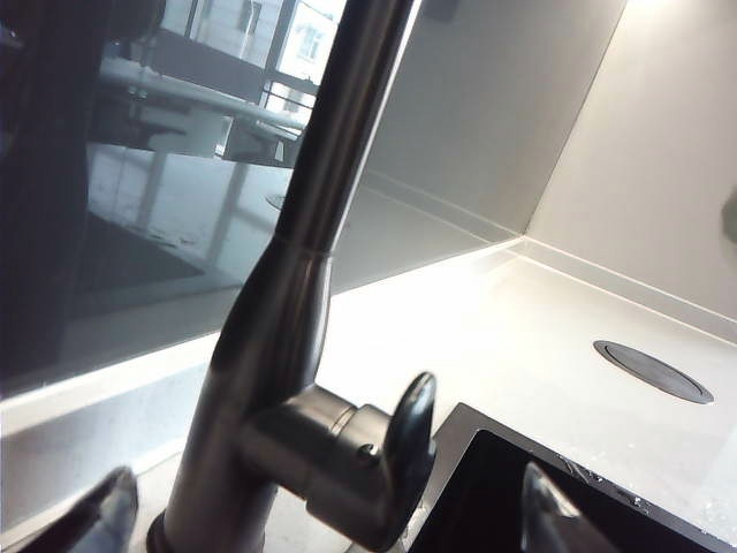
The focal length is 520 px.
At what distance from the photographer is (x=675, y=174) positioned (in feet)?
3.644

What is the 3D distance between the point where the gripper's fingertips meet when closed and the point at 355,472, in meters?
0.085

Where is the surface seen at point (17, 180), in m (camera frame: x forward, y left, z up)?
(0.180, 0.124, 0.034)

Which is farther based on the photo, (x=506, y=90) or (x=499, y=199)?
(x=499, y=199)

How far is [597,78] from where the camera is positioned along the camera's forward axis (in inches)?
45.79

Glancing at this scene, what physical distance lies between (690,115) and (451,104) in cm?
80.5

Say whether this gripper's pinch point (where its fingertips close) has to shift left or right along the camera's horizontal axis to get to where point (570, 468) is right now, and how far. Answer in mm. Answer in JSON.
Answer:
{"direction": "right", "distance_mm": 154}

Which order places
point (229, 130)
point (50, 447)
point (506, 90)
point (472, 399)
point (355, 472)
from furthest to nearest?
point (506, 90) > point (472, 399) > point (229, 130) > point (50, 447) > point (355, 472)

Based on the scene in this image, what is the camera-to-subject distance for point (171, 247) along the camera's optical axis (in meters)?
0.265

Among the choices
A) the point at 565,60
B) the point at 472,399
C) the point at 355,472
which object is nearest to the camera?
the point at 355,472

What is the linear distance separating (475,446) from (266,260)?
266mm

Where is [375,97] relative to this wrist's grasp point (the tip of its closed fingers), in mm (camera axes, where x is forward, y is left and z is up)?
(80, -8, 98)

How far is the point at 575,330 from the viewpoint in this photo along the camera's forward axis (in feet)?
2.677

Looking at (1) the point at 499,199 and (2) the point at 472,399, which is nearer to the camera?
(2) the point at 472,399

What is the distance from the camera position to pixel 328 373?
0.416m

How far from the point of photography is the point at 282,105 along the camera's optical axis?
0.966 feet

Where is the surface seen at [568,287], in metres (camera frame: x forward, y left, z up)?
(1.135, -0.412, -0.020)

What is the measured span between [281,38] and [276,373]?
0.583ft

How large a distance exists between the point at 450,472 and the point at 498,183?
58.9 cm

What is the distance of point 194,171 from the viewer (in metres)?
0.256

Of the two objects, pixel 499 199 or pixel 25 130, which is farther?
pixel 499 199

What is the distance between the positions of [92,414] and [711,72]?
49.19 inches

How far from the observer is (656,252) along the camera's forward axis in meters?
1.144

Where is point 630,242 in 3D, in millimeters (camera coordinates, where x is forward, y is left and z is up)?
(1165, -559, 79)

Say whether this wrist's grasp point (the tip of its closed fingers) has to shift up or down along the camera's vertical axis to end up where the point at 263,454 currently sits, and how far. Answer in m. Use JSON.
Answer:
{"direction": "down", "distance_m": 0.026}

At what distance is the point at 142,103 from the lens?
0.700 ft

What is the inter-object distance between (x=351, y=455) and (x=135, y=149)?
0.153m
